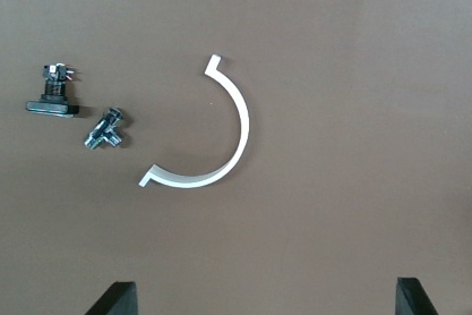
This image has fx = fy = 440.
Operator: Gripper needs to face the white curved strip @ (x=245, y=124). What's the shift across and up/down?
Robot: 57 millimeters to the left / 27 millimeters up.
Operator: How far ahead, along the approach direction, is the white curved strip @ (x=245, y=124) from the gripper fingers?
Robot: 405 millimeters.
